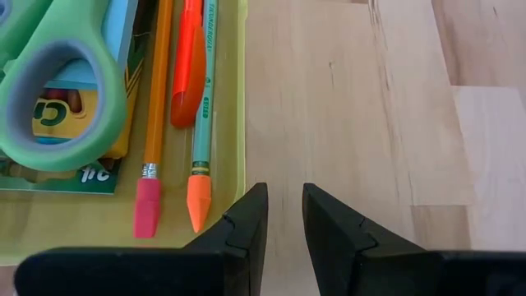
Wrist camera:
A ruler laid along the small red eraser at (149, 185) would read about 23mm.
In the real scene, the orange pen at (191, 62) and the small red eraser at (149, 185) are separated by 56mm, point to point.
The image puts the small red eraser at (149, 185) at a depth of 109mm.
